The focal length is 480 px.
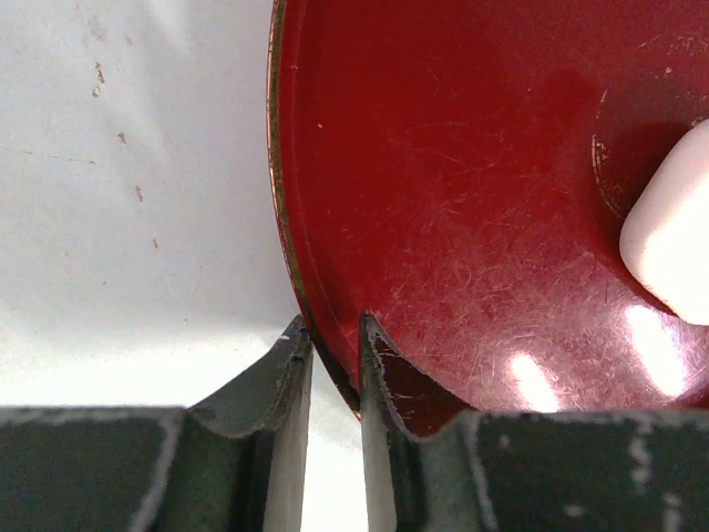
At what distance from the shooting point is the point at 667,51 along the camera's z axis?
0.168m

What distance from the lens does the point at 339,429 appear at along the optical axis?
0.169 m

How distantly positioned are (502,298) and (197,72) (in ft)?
0.398

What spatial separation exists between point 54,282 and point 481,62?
0.454ft

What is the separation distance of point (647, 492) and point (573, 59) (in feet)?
0.523

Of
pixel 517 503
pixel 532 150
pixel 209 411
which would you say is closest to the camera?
pixel 517 503

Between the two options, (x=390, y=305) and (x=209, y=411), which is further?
(x=390, y=305)

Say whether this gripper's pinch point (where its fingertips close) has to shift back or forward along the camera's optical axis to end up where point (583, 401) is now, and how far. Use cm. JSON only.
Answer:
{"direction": "forward", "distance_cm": 4.6}

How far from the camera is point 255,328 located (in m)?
0.148

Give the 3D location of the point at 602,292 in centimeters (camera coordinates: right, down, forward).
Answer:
(9.5, 1.0, 18.5)

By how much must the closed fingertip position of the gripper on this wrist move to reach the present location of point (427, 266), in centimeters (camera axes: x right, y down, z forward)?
(2.9, -1.9, 0.7)

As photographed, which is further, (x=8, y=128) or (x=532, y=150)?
(x=532, y=150)

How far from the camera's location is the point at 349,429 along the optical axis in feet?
0.558

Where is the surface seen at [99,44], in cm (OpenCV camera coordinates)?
(-6.4, -5.5, 11.6)

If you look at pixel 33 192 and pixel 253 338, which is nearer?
pixel 33 192

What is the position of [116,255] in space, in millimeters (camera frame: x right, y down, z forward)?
(-66, -3, 130)

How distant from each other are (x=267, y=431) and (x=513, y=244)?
128 mm

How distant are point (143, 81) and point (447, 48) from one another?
8.6 cm

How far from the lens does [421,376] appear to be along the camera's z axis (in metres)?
0.095

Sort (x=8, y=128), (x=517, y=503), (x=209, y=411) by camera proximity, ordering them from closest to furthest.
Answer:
(x=517, y=503)
(x=209, y=411)
(x=8, y=128)

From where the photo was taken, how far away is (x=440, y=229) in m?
0.155

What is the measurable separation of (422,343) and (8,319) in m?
0.123

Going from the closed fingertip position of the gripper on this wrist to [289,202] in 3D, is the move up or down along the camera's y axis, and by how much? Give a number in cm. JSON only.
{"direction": "up", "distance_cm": 3.7}

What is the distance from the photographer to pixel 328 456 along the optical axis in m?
0.170

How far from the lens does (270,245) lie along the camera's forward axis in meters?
0.143

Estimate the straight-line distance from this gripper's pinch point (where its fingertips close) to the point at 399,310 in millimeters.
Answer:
22

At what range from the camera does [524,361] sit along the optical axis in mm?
180
